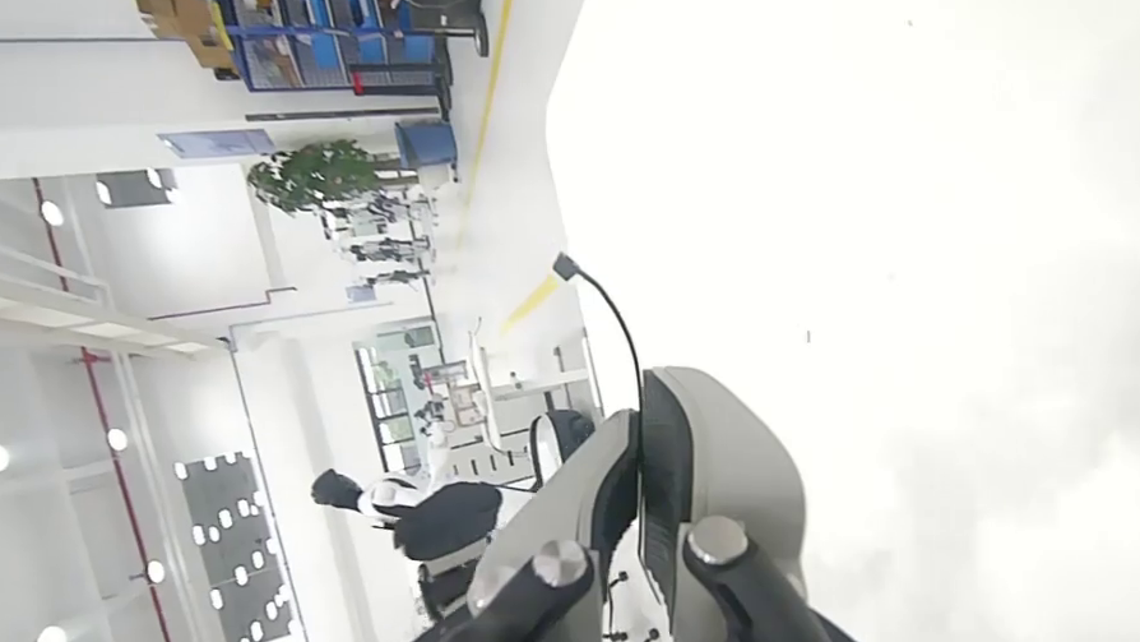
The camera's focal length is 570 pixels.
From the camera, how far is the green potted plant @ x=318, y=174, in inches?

About 212.9 in.

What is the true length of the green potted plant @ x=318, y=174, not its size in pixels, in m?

About 1.153 m.

